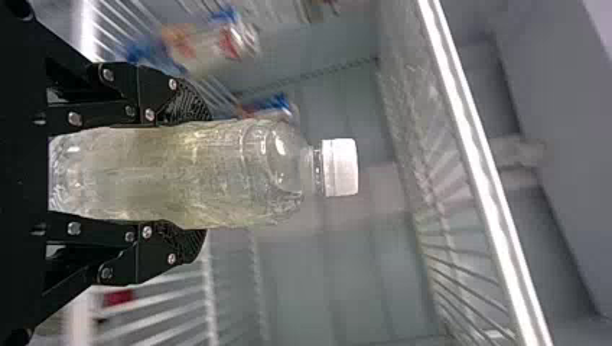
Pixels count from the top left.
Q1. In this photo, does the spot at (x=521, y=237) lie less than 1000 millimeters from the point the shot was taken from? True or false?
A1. true

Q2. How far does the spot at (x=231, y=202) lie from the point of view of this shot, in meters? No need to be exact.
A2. 0.15

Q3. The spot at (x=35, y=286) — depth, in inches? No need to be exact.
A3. 3

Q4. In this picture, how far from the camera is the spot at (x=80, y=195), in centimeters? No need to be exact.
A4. 14

